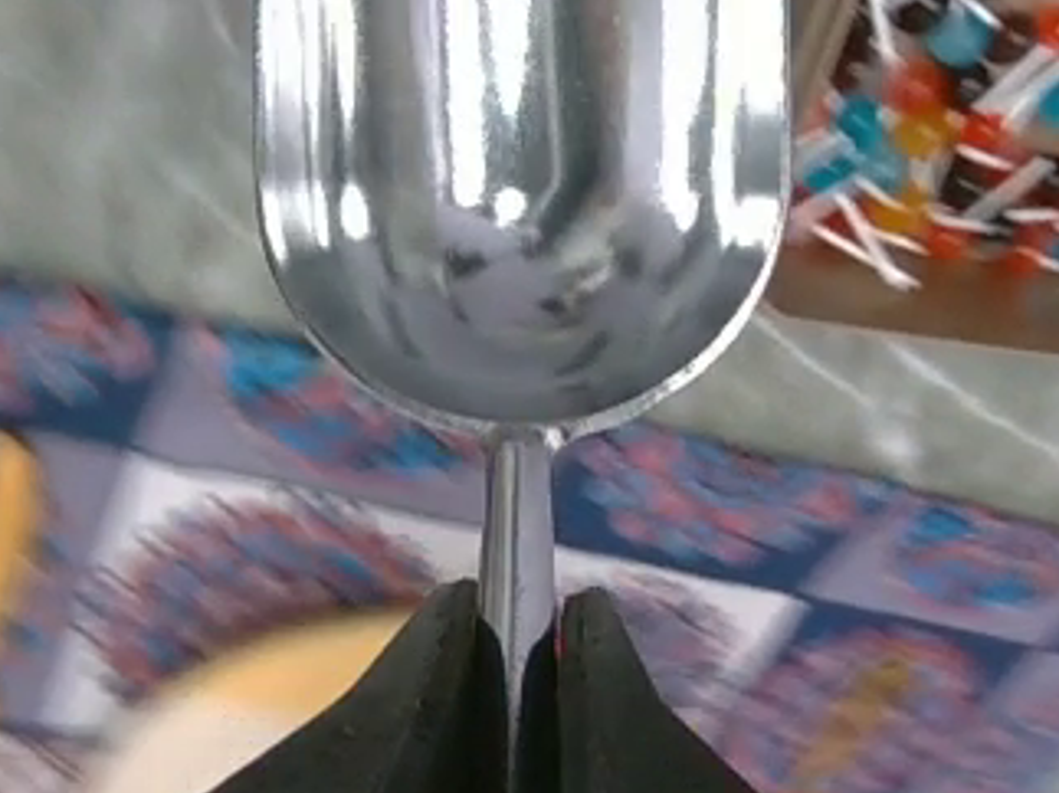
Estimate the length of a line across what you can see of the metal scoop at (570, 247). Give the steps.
Actual span ≈ 5.1 cm
Endpoints: (267, 247), (775, 247)
Span in pixels = 775 - 267 = 508 px
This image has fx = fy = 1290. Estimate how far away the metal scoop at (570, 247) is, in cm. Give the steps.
Depth = focal length · actual span / span in pixels = 1290 · 5.1 / 508 = 13.0 cm
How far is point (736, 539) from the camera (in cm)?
43.1
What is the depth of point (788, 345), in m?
0.388
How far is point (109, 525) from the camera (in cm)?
37.3
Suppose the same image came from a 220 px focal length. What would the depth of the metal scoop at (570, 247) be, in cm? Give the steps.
Depth = focal length · actual span / span in pixels = 220 · 5.1 / 508 = 2.2 cm
